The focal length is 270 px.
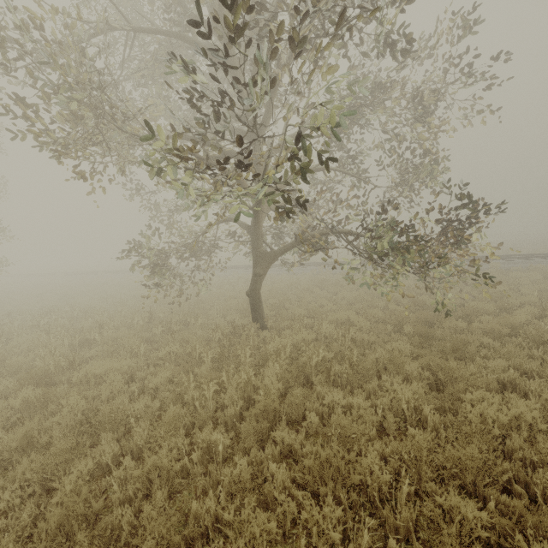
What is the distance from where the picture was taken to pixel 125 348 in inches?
314

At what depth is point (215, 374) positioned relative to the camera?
6.37 metres

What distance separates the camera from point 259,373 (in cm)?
680

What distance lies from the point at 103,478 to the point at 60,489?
492 mm

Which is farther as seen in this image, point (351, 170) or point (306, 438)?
point (351, 170)

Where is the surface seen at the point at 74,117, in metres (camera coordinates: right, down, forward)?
(-4.38, -3.42, 6.00)

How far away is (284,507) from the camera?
3.18 meters

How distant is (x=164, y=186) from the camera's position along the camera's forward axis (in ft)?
24.0

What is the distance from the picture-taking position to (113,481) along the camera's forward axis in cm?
387

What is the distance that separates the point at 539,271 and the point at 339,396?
51.8 ft

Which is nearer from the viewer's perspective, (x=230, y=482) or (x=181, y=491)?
(x=230, y=482)

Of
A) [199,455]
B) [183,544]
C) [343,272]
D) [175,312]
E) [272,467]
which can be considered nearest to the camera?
[183,544]

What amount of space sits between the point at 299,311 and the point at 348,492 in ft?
23.7

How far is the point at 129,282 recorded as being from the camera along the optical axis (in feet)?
79.7

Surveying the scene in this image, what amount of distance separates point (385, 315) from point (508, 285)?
723cm

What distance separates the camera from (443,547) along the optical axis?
2.75 metres

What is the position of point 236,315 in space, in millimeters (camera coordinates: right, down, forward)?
(-1517, 1691, 11156)

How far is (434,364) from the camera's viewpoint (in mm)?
5805

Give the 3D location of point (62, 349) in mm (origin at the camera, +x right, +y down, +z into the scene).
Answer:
(-6379, 2290, 8281)

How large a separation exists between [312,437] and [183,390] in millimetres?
2838

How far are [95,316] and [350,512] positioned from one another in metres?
12.3

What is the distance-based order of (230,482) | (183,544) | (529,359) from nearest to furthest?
(183,544)
(230,482)
(529,359)
